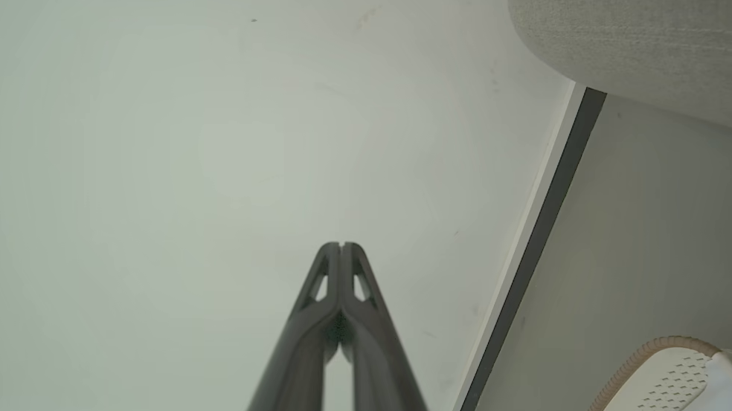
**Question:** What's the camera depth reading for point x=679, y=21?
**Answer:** Depth: 188 millimeters.

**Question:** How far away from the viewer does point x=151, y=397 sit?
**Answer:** The depth is 863 millimeters.

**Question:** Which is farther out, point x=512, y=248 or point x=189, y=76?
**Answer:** Point x=512, y=248 sits farther back.

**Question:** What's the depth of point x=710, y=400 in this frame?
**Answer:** Maybe 391 millimeters.

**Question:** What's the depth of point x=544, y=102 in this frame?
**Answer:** The depth is 643 millimeters.

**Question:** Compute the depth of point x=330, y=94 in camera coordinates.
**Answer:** 600 millimeters, roughly.

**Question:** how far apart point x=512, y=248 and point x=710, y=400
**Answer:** That's roughly 407 millimeters.

